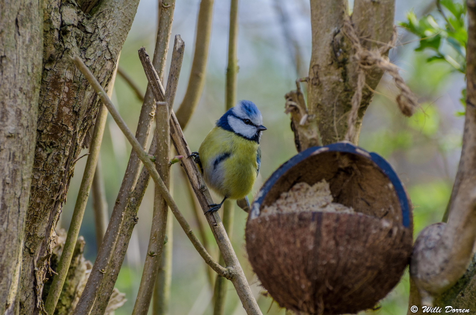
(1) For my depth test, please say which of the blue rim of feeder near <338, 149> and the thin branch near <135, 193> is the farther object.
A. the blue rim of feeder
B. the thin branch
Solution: B.
